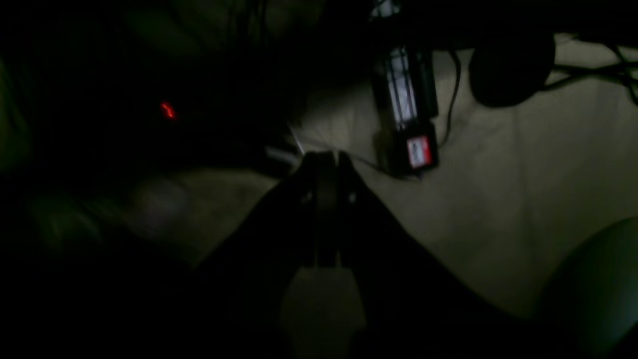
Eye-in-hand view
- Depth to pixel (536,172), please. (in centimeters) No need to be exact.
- 66 centimetres.
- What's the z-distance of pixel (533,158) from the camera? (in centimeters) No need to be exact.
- 64 centimetres.
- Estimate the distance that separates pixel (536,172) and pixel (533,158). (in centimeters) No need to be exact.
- 4 centimetres.
